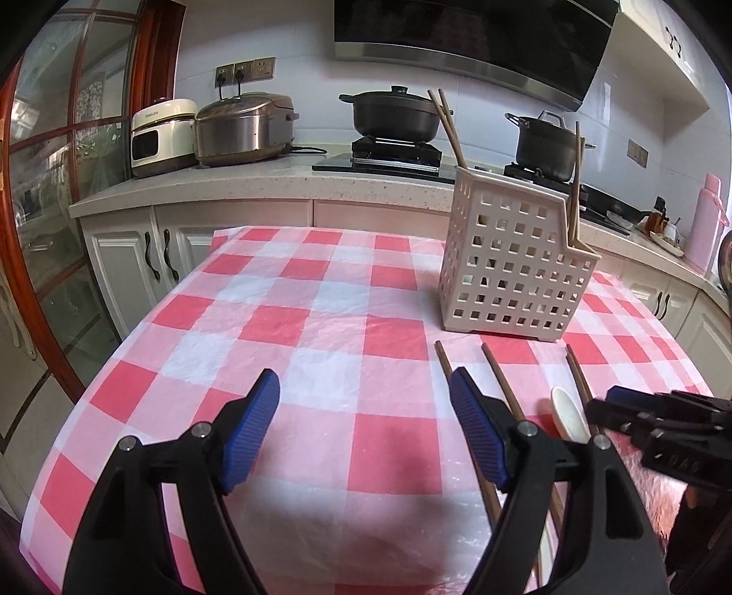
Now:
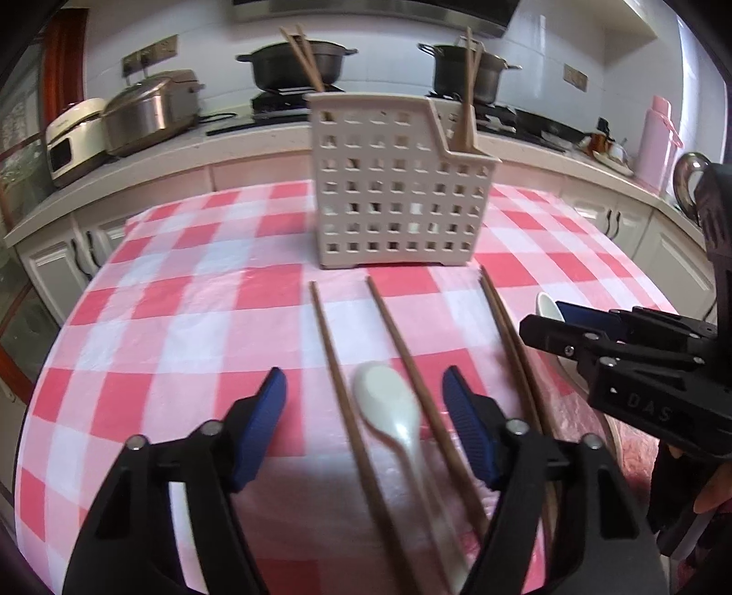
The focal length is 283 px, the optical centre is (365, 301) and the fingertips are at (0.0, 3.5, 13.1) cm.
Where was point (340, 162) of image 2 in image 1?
[486, 241]
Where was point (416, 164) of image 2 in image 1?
[542, 254]
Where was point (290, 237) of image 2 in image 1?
[404, 292]
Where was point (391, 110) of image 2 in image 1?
[534, 203]
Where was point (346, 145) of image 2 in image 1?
[495, 227]
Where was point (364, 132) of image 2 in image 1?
[511, 218]
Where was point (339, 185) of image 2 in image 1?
[481, 260]
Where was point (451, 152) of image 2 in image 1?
[569, 247]
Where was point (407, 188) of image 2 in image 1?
[531, 272]
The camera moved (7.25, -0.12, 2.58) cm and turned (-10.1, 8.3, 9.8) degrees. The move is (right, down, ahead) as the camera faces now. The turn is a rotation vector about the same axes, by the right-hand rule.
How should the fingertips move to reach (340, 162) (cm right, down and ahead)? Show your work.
Same point in image 1: (486, 241)
Lens distortion: too large to triangulate
Estimated depth ≈ 18.2 cm
Right of the camera ≈ -1.8 cm
Down from the camera ≈ -9.7 cm
From the fingertips = (right, down, depth) - fingertips = (-1.8, -9.7, 18.2) - (0.0, 3.5, 13.1) = (-1.8, -13.2, 5.1) cm
Between the fingers? no
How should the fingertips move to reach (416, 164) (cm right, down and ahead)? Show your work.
Same point in image 1: (542, 254)
Lens distortion: too large to triangulate
Estimated depth ≈ 18.7 cm
Right of the camera ≈ 3.7 cm
Down from the camera ≈ -9.9 cm
From the fingertips = (right, down, depth) - fingertips = (3.7, -9.9, 18.7) - (0.0, 3.5, 13.1) = (3.7, -13.4, 5.6) cm
Between the fingers? no
